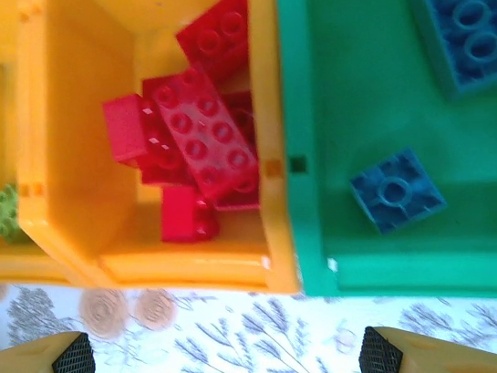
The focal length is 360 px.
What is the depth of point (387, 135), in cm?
18.9
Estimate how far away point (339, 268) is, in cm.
15.7
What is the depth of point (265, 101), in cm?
13.5
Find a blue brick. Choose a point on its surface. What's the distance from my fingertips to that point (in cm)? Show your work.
Where the fingertips would meet: at (226, 346), depth ≈ 9.3 cm
Blue brick: at (395, 191), depth ≈ 16.8 cm
Forward = object depth − fingertip depth = 16.8 − 9.3 = 7.5 cm
Right of the fingertips ≈ 8.1 cm
Down from the fingertips ≈ -4.4 cm
Straight-line distance = √(forward² + right² + down²) = √(7.5² + 8.1² + (-4.4)²) = 11.9 cm
